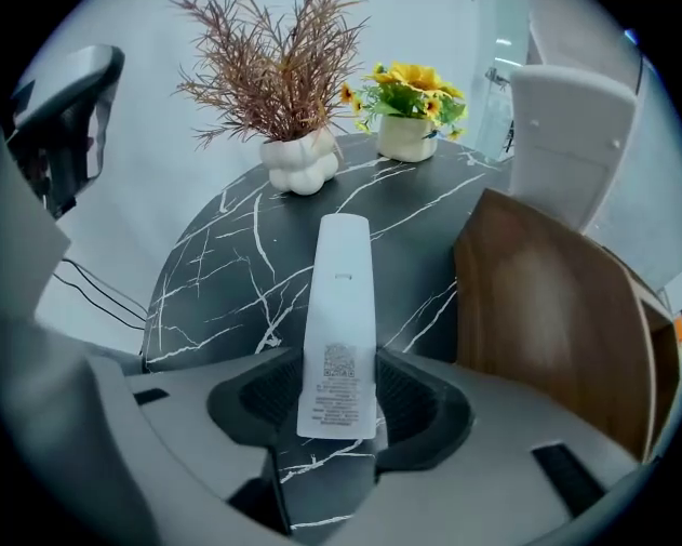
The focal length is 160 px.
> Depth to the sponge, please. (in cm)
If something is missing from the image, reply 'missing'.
missing
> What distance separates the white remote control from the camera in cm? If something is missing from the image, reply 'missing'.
10.5 centimeters
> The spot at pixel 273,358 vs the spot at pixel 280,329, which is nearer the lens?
the spot at pixel 273,358
